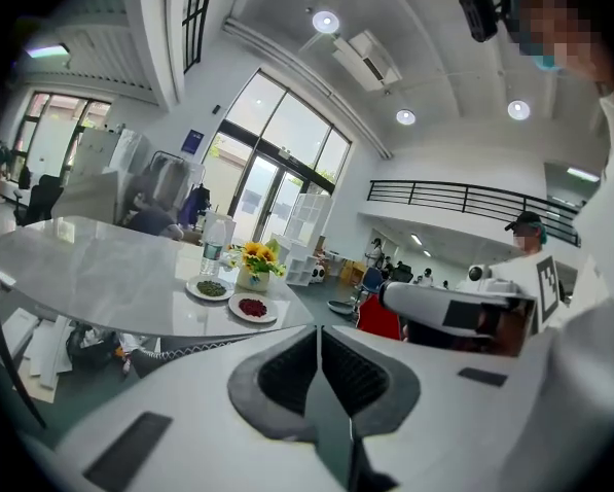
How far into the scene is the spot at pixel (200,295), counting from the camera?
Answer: 383 millimetres.
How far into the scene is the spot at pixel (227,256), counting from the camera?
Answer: 603 millimetres.
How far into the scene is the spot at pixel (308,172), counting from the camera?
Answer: 4090 millimetres.
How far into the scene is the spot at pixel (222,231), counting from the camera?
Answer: 536 millimetres.
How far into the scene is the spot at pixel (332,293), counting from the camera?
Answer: 3145 millimetres.
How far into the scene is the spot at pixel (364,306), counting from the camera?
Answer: 1111 millimetres.
